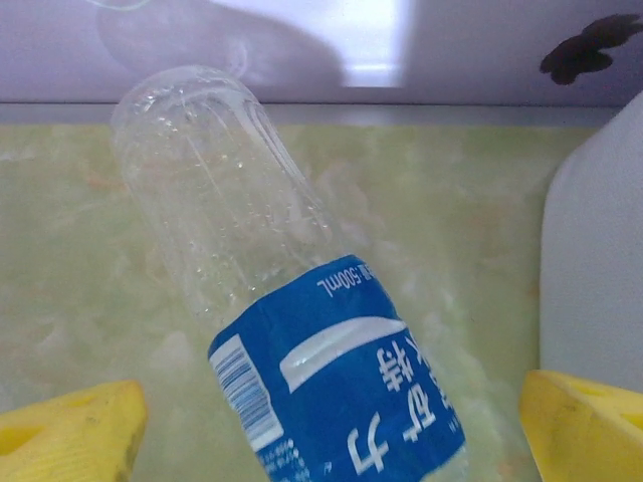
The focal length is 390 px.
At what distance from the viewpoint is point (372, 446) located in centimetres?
10.4

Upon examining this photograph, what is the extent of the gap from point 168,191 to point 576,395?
13.0 centimetres

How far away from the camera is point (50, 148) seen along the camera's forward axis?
0.206 meters

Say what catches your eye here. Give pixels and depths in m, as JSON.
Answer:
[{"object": "blue-label bottle", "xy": [332, 391], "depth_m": 0.108}]

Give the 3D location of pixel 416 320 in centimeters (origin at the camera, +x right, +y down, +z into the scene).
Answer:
(4.0, 3.5, 17.1)

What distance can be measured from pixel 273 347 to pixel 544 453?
2.79 inches

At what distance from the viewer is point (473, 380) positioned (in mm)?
163

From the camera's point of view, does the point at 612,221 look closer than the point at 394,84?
Yes

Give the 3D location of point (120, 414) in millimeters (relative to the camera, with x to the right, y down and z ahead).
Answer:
(-44, 37, 84)

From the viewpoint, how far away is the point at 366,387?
0.357 feet

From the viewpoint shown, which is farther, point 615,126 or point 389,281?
point 389,281

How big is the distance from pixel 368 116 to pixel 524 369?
141mm

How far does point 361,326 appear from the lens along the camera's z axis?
0.116 meters

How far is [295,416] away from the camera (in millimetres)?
108

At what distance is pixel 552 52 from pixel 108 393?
21.7 centimetres

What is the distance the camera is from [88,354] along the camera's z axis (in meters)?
0.175

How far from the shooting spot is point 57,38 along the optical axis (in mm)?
187

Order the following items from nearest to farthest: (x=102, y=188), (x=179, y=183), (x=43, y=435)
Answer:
(x=43, y=435) → (x=179, y=183) → (x=102, y=188)
